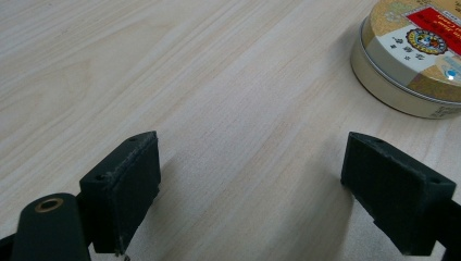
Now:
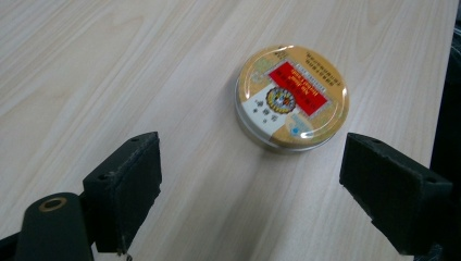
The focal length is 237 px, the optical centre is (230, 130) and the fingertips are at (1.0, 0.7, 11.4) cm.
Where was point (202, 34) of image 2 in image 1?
out of view
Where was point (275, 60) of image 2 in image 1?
[414, 4]
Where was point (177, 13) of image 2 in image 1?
out of view
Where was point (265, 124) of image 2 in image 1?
[409, 61]
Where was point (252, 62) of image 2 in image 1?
[385, 4]
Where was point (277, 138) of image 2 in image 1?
[428, 76]
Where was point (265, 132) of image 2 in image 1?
[410, 68]
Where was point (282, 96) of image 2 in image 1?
[428, 38]
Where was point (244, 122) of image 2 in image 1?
[372, 63]
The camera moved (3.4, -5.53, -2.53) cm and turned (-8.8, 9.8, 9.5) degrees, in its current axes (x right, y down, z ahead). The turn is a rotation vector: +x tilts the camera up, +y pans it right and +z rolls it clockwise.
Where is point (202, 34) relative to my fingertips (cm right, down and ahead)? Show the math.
In image 1: out of view, so can't triangulate
Depth by eye ≈ 18.4 cm
Right of the camera = (x − centre x) × depth / focal length = (202 − 230) × 18.4 / 237 = -2.2 cm
Down from the camera = (y − centre y) × depth / focal length = (34 − 130) × 18.4 / 237 = -7.5 cm
Offset = (right, down, depth) − fingertips = (-2.2, -7.5, 18.4) − (1.0, 0.7, 11.4) = (-3.2, -8.2, 7.0) cm
Would closing now pinch that exact spot? no
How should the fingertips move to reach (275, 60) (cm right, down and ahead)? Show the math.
In image 1: (414, 4)
Lens distortion: small
With the camera's turn undone = (414, 4) rotated by (8.8, -9.8, -9.5) degrees = (346, -57)
Parallax in y = -57 − 60 = -117 px
Pixels from centre = -57 − 130 = -187 px
Depth = (focal length × move down − pixels from centre × move ahead) / parallax = (237 × (-5.53) − (-187) × (-2.53)) / (-117) = (-1310.61 − 473.11) / (-117) = -1783.72 / (-117) = 15.2 cm
Right of the camera = (x − centre x) × depth / focal length = (275 − 230) × 15.2 / 237 = 2.9 cm
Down from the camera = (y − centre y) × depth / focal length = (60 − 130) × 15.2 / 237 = -4.5 cm
Offset = (right, down, depth) − fingertips = (2.9, -4.5, 15.2) − (1.0, 0.7, 11.4) = (1.9, -5.2, 3.8) cm
Would closing now pinch that exact spot? no
